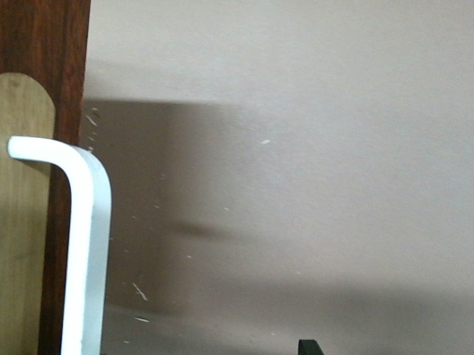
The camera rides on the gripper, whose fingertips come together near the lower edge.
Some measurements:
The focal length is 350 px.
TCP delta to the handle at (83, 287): left by 30 millimeters, up by 47 millimeters and back by 58 millimeters
